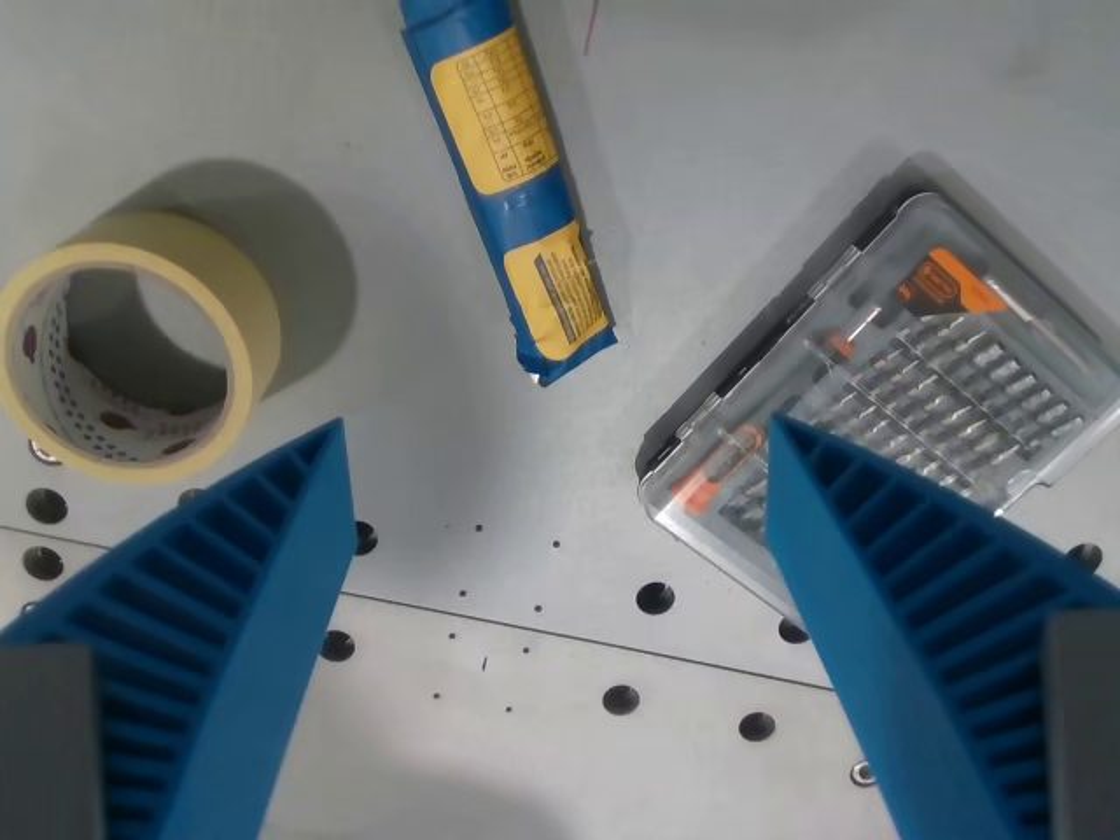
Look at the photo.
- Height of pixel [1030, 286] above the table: 18mm.
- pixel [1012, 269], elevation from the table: 19mm.
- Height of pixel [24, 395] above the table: 55mm.
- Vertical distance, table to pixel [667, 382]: 0mm.
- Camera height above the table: 417mm.
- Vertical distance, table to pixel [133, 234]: 37mm.
